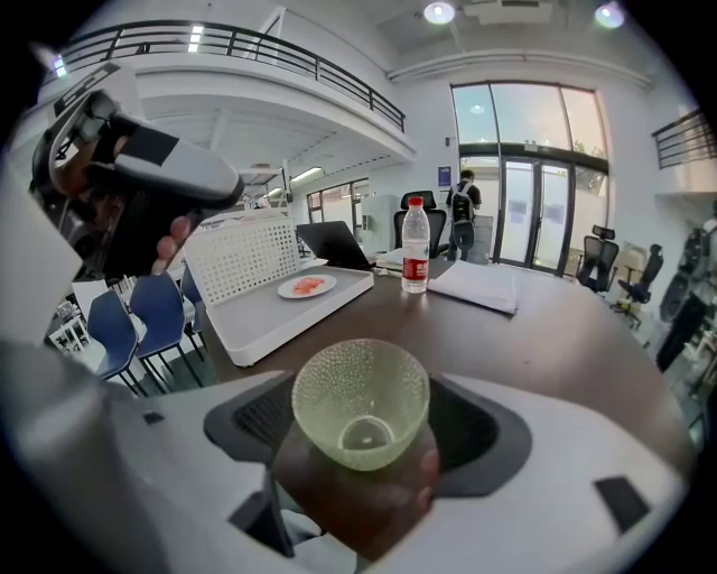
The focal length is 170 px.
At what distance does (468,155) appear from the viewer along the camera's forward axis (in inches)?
103.54

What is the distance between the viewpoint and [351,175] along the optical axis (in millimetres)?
4269

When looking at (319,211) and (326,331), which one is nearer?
(326,331)

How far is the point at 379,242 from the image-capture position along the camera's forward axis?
380.4cm

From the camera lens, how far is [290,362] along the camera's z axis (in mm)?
223

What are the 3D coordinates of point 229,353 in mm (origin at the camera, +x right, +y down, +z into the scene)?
(-190, 91, 200)

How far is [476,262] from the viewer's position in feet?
10.53

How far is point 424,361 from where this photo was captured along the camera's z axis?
0.21 m

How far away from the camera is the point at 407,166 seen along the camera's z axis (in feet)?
10.86

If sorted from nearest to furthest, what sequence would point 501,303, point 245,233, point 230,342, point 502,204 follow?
point 230,342 < point 501,303 < point 245,233 < point 502,204

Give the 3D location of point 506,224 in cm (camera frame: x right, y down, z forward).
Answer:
(304.3, -137.5, 272.6)

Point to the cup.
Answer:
(361,398)

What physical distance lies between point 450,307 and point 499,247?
12.877ft

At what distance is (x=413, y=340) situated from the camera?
254mm

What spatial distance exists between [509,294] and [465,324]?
0.588 ft

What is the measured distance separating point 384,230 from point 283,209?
2432 mm

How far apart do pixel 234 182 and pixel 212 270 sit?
0.39 metres

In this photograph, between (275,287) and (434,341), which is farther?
(275,287)
